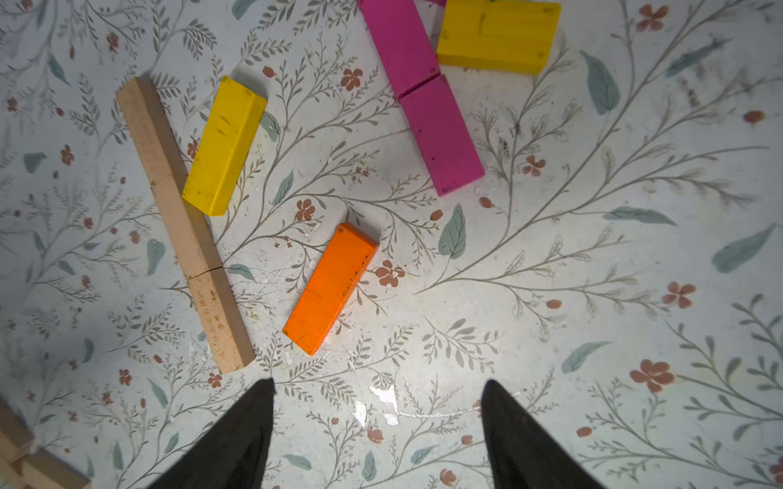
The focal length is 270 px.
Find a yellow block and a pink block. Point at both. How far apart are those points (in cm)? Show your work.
Yellow block: pixel (237, 107), depth: about 19.3 cm
Pink block: pixel (433, 114), depth: about 16.2 cm
Gap across the image: about 13.3 cm
Depth gap = 19.3 - 16.2 = 3.1 cm
Straight-line distance = sqrt(gap across the image^2 + depth gap^2) = sqrt(13.3^2 + 3.1^2) = 13.7 cm
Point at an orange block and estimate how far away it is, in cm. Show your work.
Pixel: (352, 248)
Opposite edges: (297, 344), (360, 232)
Size in pixels = sqrt((360 - 297)^2 + (344 - 232)^2) = 129 px
True size: about 9.2 cm
Depth = focal length * true size / size in pixels = 270 * 9.2 / 129 = 19.3 cm
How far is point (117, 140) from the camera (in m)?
0.240
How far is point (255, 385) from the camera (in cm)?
9.0
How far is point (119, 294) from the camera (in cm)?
25.7
